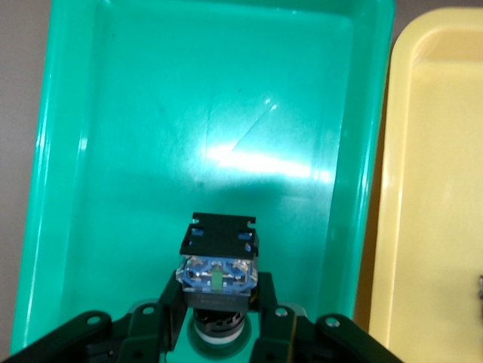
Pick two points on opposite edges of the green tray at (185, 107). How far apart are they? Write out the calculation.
Real size ≈ 24.8 cm
Edges: (34, 155), (368, 195)
Size in pixels = √((368 − 34)² + (195 − 155)²) = 336 px
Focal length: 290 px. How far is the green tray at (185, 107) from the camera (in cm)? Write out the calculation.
Distance = focal length × real size / size in pixels = 290 × 24.8 / 336 = 21.4 cm
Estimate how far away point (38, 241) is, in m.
0.222
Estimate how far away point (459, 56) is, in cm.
21.9
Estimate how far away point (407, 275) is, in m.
0.226
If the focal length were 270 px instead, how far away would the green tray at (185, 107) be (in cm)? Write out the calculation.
Distance = focal length × real size / size in pixels = 270 × 24.8 / 336 = 19.9 cm
